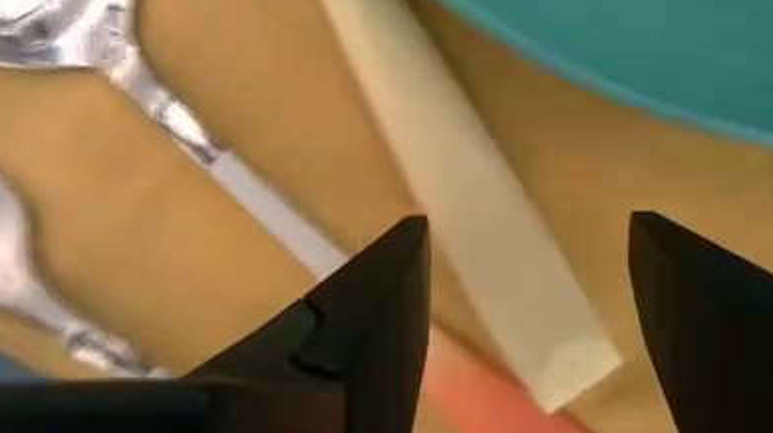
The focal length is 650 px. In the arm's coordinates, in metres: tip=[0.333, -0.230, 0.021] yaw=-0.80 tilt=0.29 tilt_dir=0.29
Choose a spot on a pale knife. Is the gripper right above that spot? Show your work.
Pale knife: pixel (422, 157)
Spot straight below the gripper: (520, 230)
Error right in the picture ~ -0.016 m
Error up in the picture ~ 0.013 m
Picture right, in the arm's axes = (cos(yaw), sin(yaw)) = (cos(-0.80), sin(-0.80)) = (0.697, -0.717)
Picture up, in the arm's axes = (-sin(yaw), cos(yaw)) = (0.717, 0.697)
Move = error right * picture right + error up * picture up = -0.016 * (0.697, -0.717) + 0.013 * (0.717, 0.697) = (-0.002, 0.021) m
New position = tip + move = (0.333, -0.230) + (-0.002, 0.021) = (0.331, -0.209) m
Length of the move = sqrt((-0.002)**2 + 0.021**2) = 0.021 m
Lined up (within 0.02 m)? 0.021 >= 0.02, so no
